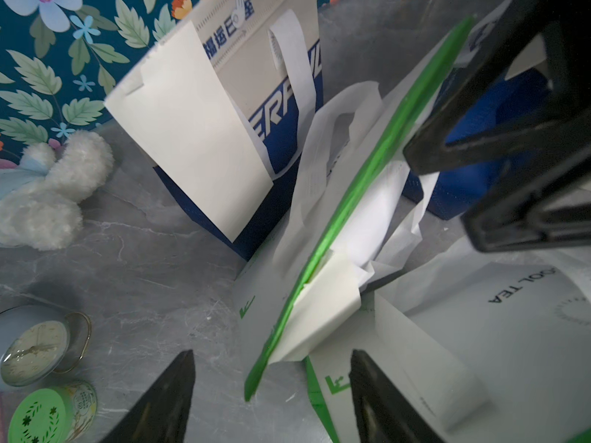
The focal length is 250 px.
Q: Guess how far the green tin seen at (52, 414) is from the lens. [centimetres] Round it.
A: ~26 centimeters
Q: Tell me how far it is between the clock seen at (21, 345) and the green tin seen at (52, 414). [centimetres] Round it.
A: ~8 centimeters
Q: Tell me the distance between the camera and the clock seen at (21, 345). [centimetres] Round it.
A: ~26 centimeters
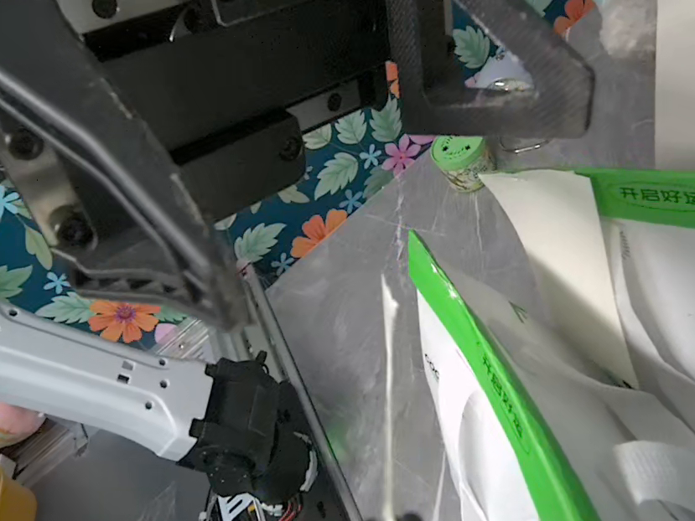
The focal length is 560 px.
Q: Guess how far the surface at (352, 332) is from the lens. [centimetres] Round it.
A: ~65 centimeters
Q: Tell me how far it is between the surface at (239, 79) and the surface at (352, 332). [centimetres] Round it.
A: ~52 centimeters
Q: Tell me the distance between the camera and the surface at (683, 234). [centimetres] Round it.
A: ~25 centimeters
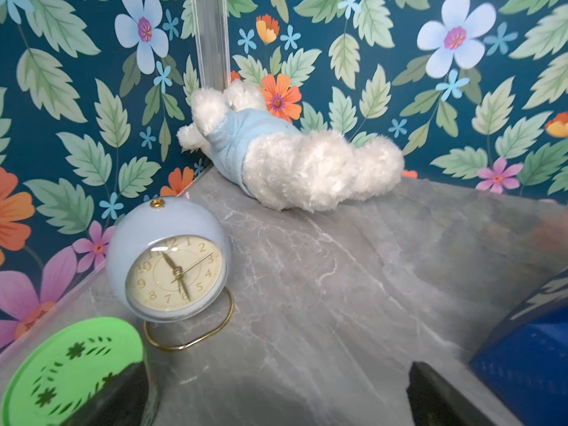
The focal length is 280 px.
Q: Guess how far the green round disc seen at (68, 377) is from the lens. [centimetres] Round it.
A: ~15 centimeters
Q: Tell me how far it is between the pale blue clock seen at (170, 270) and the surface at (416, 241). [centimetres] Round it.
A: ~27 centimeters
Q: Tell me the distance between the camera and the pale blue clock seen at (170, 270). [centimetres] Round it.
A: ~20 centimeters
